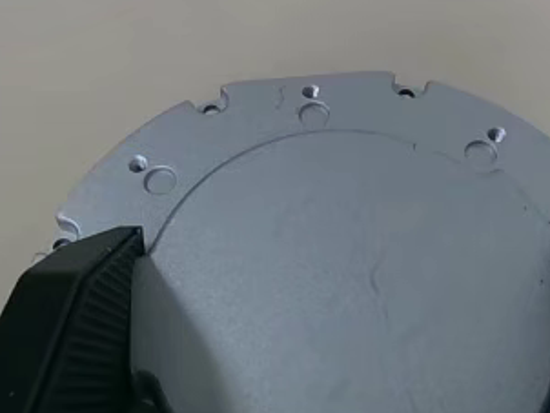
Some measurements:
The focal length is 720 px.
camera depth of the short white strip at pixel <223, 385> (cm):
No short white strip visible.
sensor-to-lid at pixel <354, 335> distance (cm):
9.0
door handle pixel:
No door handle in this image.
